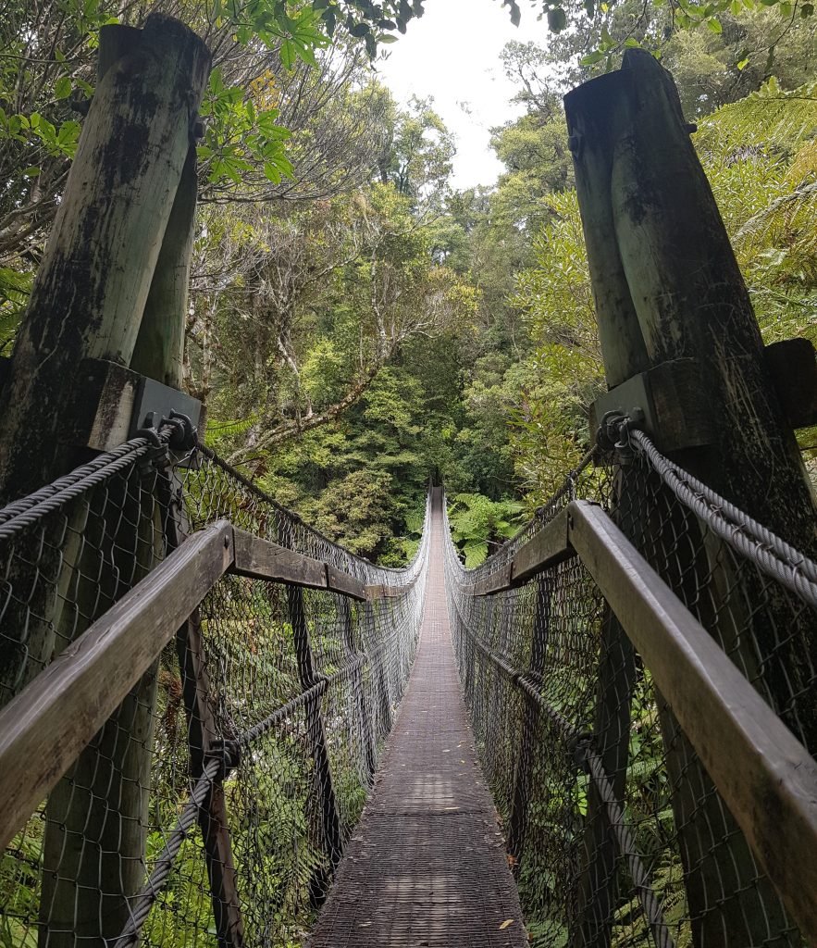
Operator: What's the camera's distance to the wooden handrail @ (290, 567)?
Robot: Its depth is about 2.09m.
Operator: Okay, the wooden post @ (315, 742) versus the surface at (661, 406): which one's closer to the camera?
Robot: It's the surface at (661, 406).
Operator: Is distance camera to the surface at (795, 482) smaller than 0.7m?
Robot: nope
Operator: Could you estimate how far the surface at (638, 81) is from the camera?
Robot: Close to 1.54m.
